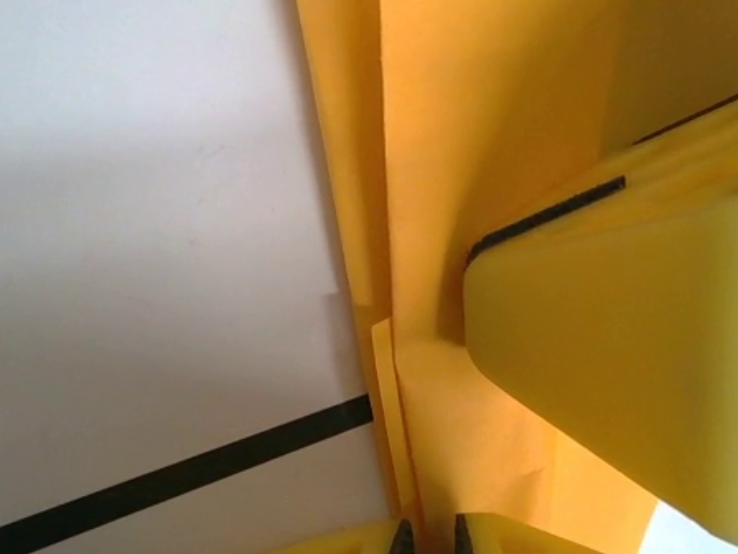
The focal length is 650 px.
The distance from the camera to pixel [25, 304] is 7 centimeters.
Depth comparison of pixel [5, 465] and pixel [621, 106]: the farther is pixel [621, 106].
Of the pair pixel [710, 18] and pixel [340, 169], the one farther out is pixel [710, 18].
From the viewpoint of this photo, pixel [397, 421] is 9 centimeters away.
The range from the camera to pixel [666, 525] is 12 centimeters.
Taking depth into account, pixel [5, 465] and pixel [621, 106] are 10 centimeters apart.
